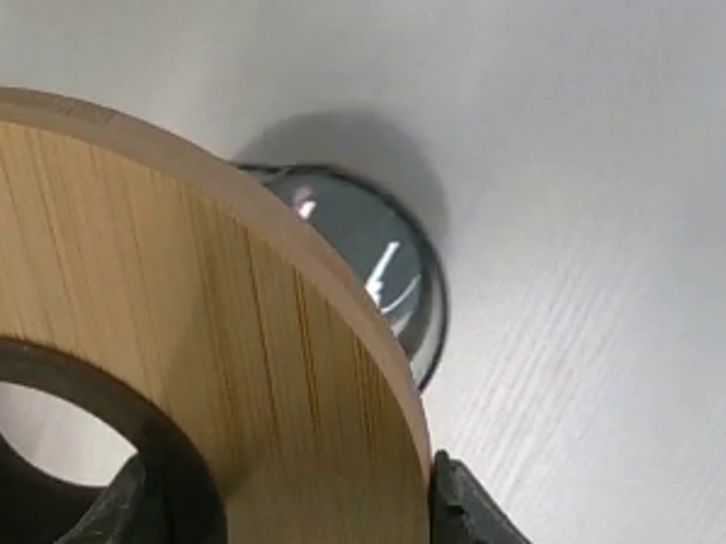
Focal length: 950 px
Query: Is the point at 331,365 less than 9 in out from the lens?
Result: yes
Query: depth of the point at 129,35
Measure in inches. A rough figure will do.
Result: about 14 in
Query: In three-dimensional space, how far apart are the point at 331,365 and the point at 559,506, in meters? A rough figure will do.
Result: about 0.29 m
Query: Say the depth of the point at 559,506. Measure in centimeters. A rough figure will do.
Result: about 38 cm
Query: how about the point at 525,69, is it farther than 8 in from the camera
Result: yes
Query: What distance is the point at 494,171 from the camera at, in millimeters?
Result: about 354 mm
